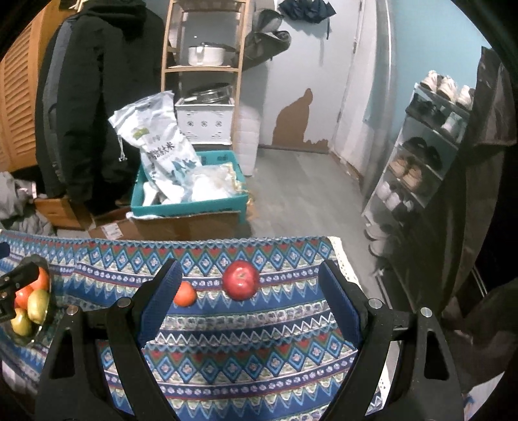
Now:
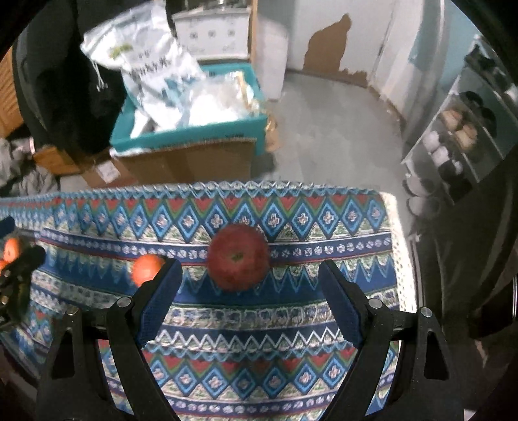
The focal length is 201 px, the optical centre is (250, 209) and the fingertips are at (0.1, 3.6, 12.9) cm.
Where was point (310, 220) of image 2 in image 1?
[282, 258]
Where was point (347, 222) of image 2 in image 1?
[306, 257]
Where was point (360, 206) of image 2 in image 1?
[313, 246]
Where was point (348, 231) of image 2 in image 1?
[307, 262]
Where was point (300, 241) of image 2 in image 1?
[277, 271]
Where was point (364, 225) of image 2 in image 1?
[317, 257]
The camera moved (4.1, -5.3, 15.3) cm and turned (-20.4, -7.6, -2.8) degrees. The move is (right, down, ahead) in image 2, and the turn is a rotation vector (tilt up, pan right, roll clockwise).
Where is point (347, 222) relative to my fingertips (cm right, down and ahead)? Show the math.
Match in image 1: (306, 257)
Lens distortion: too large to triangulate
Estimated depth: about 24.3 cm
Right of the camera: about 12.9 cm
Down from the camera: about 1.8 cm
Offset = (right, down, depth) - fingertips = (12.9, 1.8, 24.3) - (0.1, 3.6, 12.9) = (12.8, -1.8, 11.4) cm
If I closed now, would that point be between the fingertips? no
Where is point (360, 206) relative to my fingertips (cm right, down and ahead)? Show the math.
Match in image 1: (313, 246)
Lens distortion: too large to triangulate
Estimated depth: about 24.3 cm
Right of the camera: about 14.9 cm
Down from the camera: about -0.4 cm
Offset = (right, down, depth) - fingertips = (14.9, -0.4, 24.3) - (0.1, 3.6, 12.9) = (14.8, -4.0, 11.4) cm
If I closed now, would that point be between the fingertips? no
